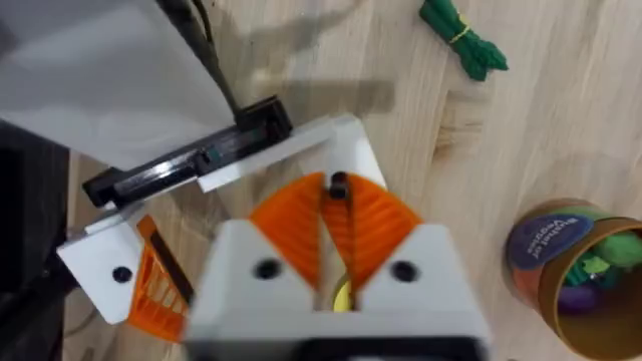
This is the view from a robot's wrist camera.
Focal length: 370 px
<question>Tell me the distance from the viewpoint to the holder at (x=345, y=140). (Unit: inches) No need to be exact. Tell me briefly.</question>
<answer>8 inches.</answer>
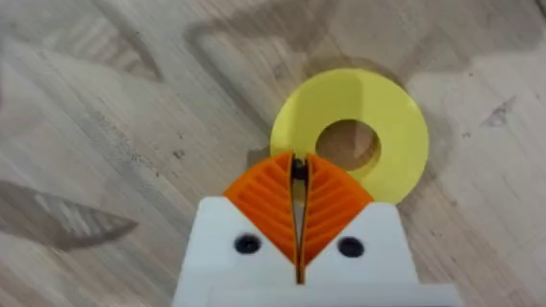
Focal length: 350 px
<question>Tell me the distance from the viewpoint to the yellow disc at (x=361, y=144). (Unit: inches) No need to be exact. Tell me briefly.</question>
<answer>8 inches.</answer>
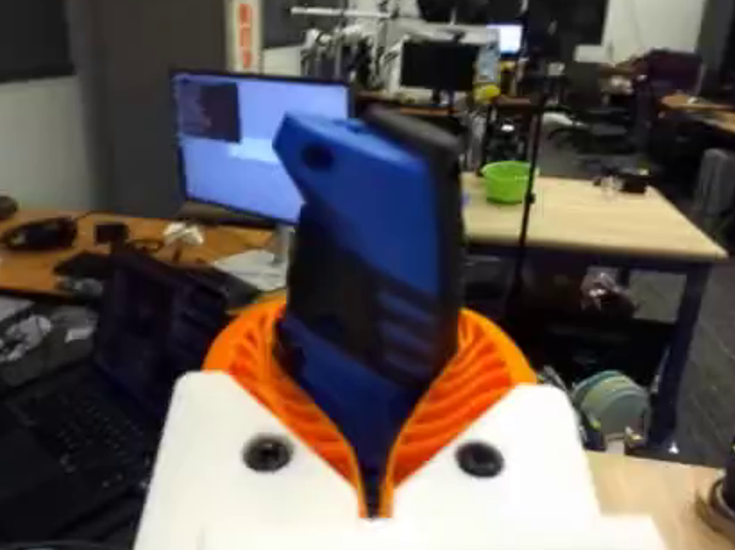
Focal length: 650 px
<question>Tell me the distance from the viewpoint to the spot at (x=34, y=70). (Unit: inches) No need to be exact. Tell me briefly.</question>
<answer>103 inches.</answer>
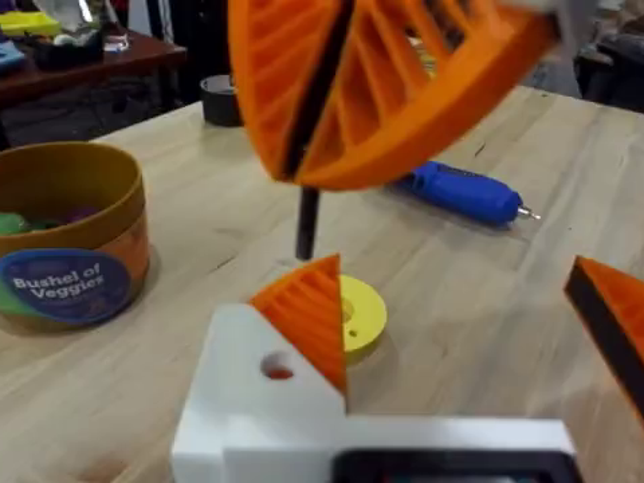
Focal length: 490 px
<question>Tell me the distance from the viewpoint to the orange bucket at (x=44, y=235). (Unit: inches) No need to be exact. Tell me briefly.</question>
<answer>13 inches.</answer>
